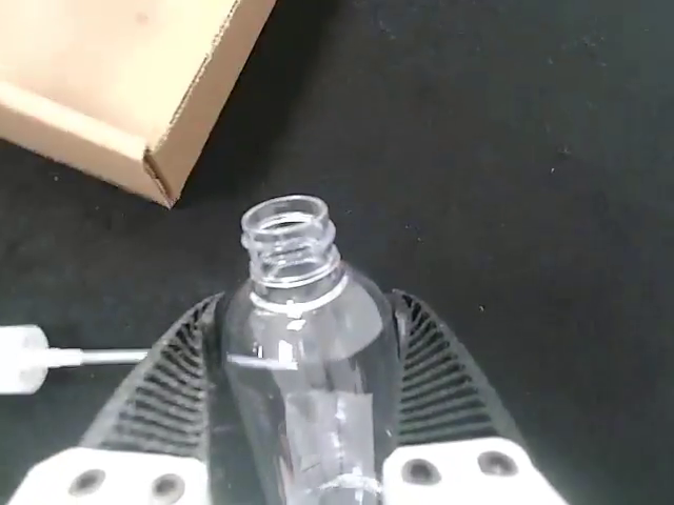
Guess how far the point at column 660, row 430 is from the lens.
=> 8.1 inches
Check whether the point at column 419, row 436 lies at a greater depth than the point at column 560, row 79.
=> nope
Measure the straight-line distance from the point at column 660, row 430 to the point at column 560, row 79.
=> 6.7 inches
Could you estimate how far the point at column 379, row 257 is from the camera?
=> 8.3 inches
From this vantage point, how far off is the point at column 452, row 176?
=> 8.8 inches
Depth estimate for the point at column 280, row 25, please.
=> 9.1 inches
